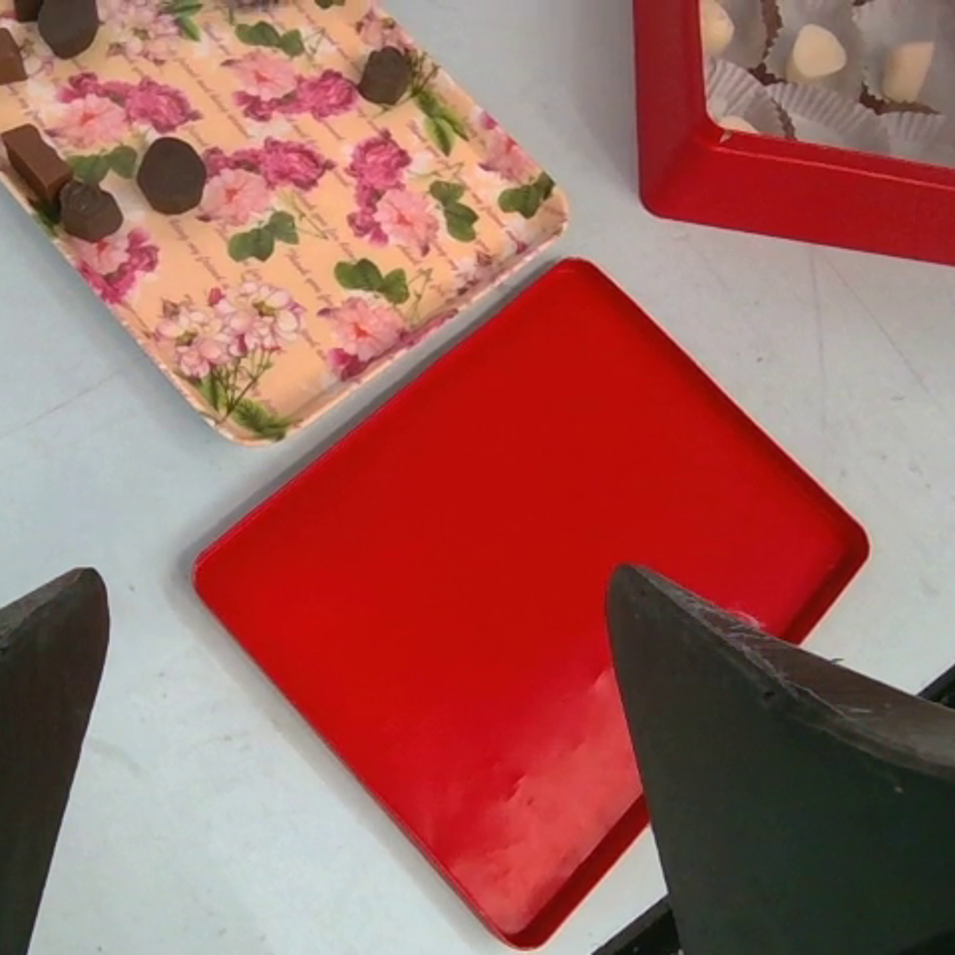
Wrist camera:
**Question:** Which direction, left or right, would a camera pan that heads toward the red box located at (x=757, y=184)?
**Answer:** right

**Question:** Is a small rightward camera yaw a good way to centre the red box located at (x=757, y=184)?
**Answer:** yes

